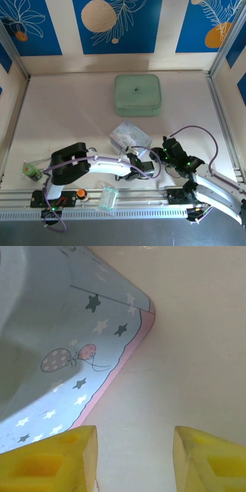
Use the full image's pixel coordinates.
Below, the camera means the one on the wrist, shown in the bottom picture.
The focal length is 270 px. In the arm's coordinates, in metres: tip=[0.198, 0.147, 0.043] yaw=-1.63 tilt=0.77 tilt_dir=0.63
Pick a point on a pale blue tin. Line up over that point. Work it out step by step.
Pale blue tin: at (1, 328)
Spot straight below the gripper: (175, 422)
Error right in the image ~ -0.018 m
Error up in the image ~ 0.034 m
Image right, in the arm's axes = (cos(yaw), sin(yaw)) = (cos(-1.63), sin(-1.63)) = (-0.059, -0.998)
Image up, in the arm's axes = (-sin(yaw), cos(yaw)) = (0.998, -0.059)
Move = error right * image right + error up * image up = -0.018 * (-0.059, -0.998) + 0.034 * (0.998, -0.059) = (0.035, 0.016) m
Target = tip + move = (0.198, 0.147) + (0.035, 0.016) = (0.233, 0.163) m
Length of the move = sqrt(0.035**2 + 0.016**2) = 0.038 m
Already lined up (within 0.02 m)? 0.038 >= 0.02, so no
